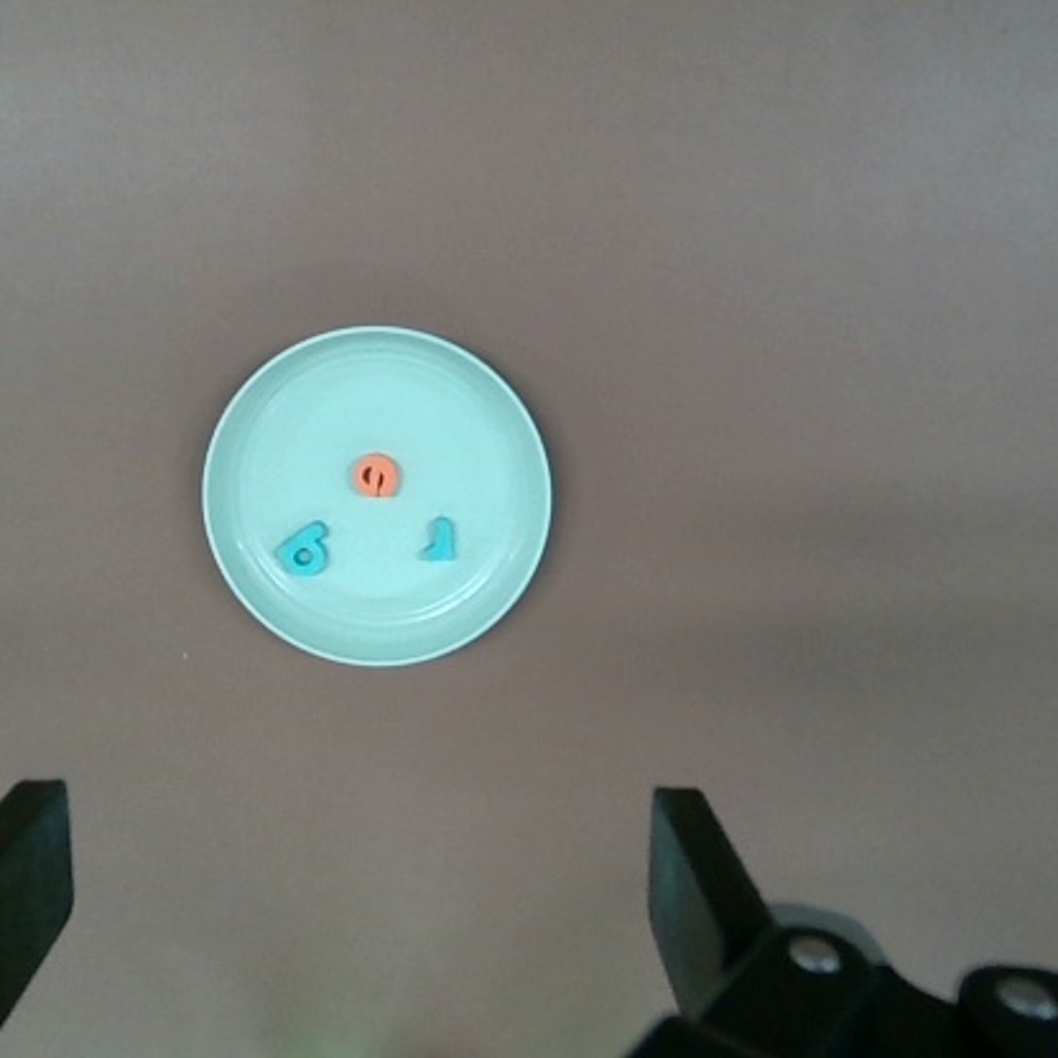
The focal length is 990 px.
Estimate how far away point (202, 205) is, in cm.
56.1
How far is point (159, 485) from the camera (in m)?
0.591
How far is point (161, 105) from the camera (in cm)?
55.1
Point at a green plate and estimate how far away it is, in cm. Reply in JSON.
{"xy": [495, 434], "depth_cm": 57.2}
